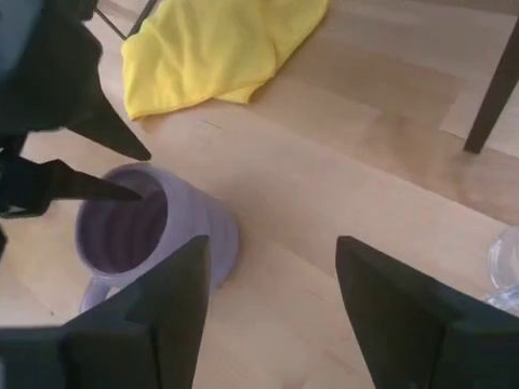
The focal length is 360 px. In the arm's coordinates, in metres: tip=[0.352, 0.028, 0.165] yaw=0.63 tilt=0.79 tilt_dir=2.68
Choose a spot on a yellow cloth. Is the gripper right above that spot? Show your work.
Yellow cloth: pixel (216, 49)
Where the gripper would land: (366, 289)
Offset right in the picture ≈ -0.116 m
Offset up in the picture ≈ 0.236 m
Picture right, in the arm's axes = (cos(yaw), sin(yaw)) = (cos(0.63), sin(0.63)) = (0.808, 0.589)
Picture up, in the arm's axes = (-sin(yaw), cos(yaw)) = (-0.589, 0.808)
Move = offset right × picture right + offset up × picture up = -0.116 × (0.808, 0.589) + 0.236 × (-0.589, 0.808) = (-0.233, 0.122) m
Target = tip + move = (0.352, 0.028) + (-0.233, 0.122) = (0.119, 0.150) m
Length of the move = √((-0.233)² + 0.122²) = 0.263 m
Lined up (within 0.02 m)? 0.263 ≥ 0.02, so no
